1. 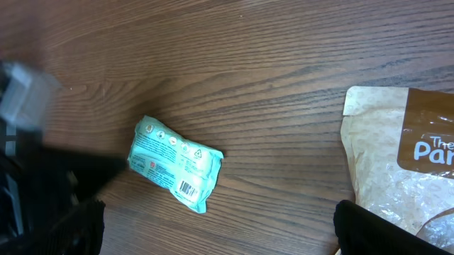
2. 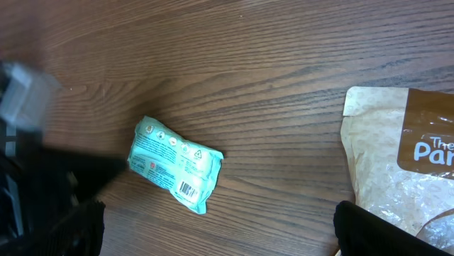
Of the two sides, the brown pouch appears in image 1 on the right.
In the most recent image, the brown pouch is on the right.
